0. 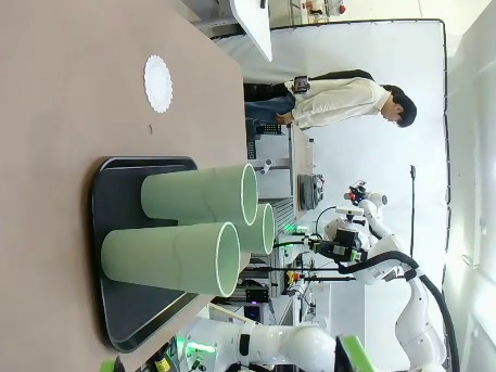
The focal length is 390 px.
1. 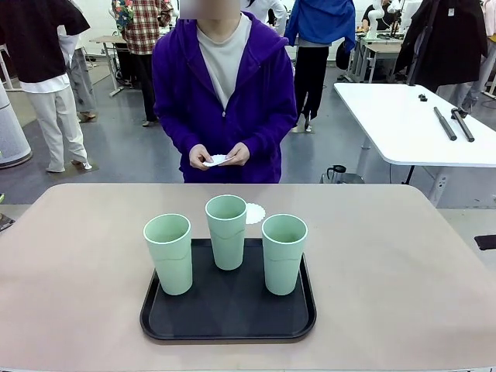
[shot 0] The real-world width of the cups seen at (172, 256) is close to 2.8 inches.
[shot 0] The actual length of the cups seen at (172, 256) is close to 6.8 inches.
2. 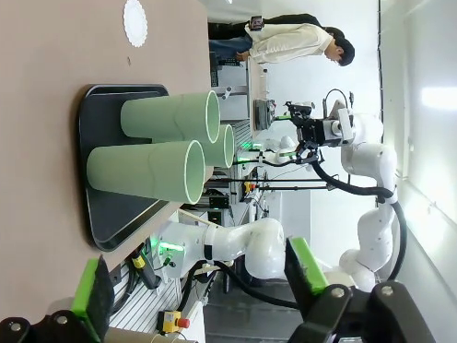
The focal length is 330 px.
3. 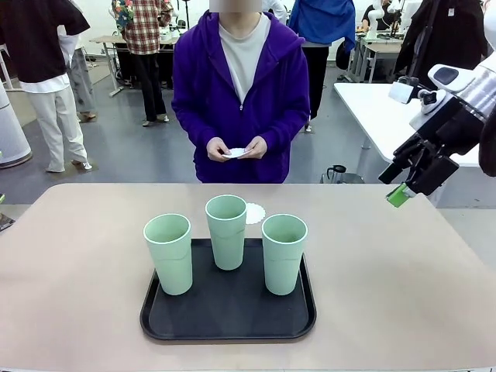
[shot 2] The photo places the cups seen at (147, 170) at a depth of 16.5 inches.
